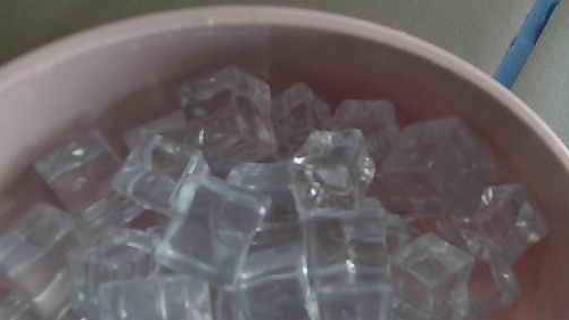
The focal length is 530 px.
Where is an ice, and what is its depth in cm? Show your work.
Location: (216, 216)
Edges: (193, 274), (230, 184)
Size in the image = √((230 − 193)² + (274 − 184)²) = 97 px
Actual size ≈ 2.8 cm
Depth = focal length × actual size ÷ size in the image = 530 × 2.8 ÷ 97 = 15.3 cm
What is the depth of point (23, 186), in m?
0.153
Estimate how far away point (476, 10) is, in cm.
22.0
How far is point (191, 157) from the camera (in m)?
0.148
